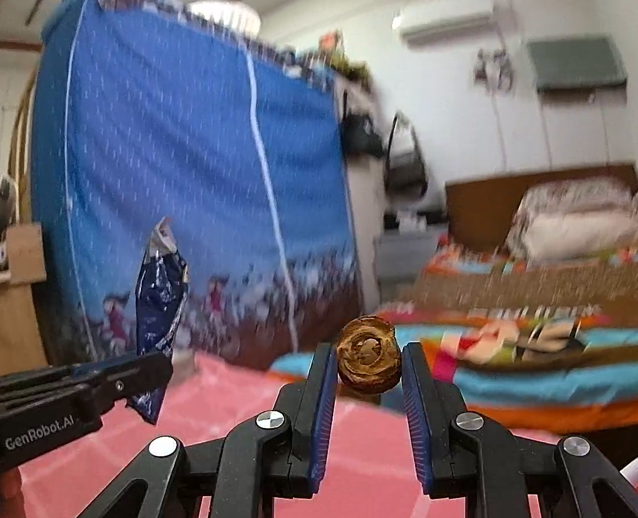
Query: How much further away from here is the point at (399, 152) than the wrapper seen at (160, 303)?
Result: 91.0 inches
Query: checking depth order, the point at (322, 16) or the pink checked cloth seen at (356, 499) nearer the camera?
Result: the pink checked cloth seen at (356, 499)
Query: In this picture, how far from the camera is the point at (397, 69)?
Result: 99.1 inches
Query: What's the distance to the point at (89, 201) from the camera position?
Result: 30.9 inches
Query: Check whether the point at (321, 300) lies at a greater depth than the point at (516, 506). Answer yes or no.
Result: yes
Query: Tell me the distance between the point at (516, 506) and the wrapper seen at (160, 303).
Result: 8.5 inches
